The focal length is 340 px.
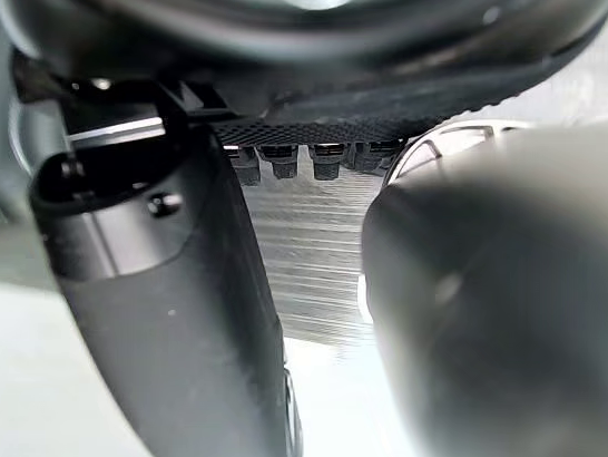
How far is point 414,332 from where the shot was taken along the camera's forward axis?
105 millimetres

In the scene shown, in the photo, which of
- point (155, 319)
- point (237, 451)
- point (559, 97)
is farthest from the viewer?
point (559, 97)

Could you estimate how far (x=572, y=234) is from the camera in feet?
0.38

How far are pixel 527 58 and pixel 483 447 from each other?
8.4cm

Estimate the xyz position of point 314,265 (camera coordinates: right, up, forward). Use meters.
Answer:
(0.022, -0.074, 0.660)

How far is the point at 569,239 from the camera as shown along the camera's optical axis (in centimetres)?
11.4

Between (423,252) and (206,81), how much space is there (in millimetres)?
95

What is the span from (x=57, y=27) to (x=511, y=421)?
0.367 ft

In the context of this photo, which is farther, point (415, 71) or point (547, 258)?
point (547, 258)

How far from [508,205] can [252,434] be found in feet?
0.40

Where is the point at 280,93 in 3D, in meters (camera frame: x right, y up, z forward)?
(-0.004, 0.026, 0.065)

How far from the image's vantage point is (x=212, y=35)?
0.05m

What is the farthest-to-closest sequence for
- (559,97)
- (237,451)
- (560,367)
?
(559,97) → (560,367) → (237,451)

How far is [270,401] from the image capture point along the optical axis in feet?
0.24

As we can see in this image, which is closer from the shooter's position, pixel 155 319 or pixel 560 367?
pixel 155 319

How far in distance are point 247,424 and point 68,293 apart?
44 millimetres

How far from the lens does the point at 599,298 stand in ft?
0.37

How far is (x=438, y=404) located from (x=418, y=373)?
1.1 centimetres

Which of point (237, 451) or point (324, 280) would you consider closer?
point (237, 451)

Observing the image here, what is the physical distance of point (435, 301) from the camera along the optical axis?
107mm

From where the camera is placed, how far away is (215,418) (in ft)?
0.21

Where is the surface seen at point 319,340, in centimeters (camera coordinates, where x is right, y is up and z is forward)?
(3.2, -23.5, 69.4)

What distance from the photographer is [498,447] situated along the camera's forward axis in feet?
0.24
